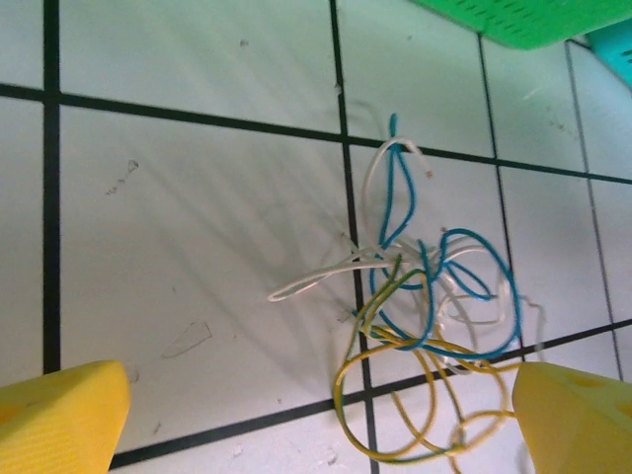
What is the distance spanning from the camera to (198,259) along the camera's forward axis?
12.2 cm

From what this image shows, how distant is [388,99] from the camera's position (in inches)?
6.85

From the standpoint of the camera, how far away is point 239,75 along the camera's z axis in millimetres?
138

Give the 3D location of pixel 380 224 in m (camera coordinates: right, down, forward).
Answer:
(0.027, -0.006, 0.161)

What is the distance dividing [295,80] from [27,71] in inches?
3.36

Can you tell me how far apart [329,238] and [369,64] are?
0.269 feet

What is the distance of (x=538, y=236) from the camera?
22.0cm

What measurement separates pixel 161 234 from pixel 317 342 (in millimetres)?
64

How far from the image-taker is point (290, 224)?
0.140 metres

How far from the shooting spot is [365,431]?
5.68 inches

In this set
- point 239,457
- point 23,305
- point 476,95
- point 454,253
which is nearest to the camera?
point 23,305

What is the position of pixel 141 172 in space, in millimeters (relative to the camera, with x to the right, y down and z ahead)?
(-52, -20, 117)

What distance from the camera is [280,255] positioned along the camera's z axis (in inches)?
5.39

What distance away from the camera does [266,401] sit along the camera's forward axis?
0.127 meters

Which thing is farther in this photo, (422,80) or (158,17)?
(422,80)

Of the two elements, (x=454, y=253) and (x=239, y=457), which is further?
(x=454, y=253)

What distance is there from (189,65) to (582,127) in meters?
0.264
